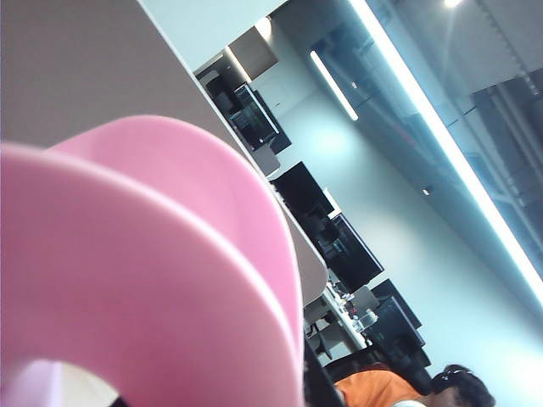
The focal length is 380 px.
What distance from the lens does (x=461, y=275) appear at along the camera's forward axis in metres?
5.027

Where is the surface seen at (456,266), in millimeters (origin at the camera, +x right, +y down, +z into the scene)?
(2351, 844, 5074)

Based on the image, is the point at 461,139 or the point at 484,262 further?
the point at 484,262

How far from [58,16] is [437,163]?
521.7cm

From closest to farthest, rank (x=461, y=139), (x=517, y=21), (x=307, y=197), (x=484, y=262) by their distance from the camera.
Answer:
(x=517, y=21), (x=307, y=197), (x=461, y=139), (x=484, y=262)

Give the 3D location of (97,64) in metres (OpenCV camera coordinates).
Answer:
(-0.227, -0.174, 0.490)

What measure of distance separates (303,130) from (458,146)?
2.227 m

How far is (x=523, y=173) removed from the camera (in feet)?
13.127

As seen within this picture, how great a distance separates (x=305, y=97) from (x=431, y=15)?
2.527 m

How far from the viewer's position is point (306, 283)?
518 mm

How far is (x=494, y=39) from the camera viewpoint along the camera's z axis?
3138 mm

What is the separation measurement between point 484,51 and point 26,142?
3.704m

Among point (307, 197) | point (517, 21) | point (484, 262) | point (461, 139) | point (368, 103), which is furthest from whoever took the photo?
point (368, 103)

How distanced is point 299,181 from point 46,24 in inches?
125.24

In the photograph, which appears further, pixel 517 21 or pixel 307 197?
pixel 307 197

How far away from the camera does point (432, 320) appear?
4894 millimetres

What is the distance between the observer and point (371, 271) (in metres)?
3.778

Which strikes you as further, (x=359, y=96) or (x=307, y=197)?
(x=359, y=96)

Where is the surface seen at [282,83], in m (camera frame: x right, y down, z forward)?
(0.086, -1.804, 5.862)

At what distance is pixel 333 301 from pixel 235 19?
2.618 meters

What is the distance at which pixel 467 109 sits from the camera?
4100 millimetres

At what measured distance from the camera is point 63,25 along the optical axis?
0.483 metres

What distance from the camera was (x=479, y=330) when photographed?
477.3cm
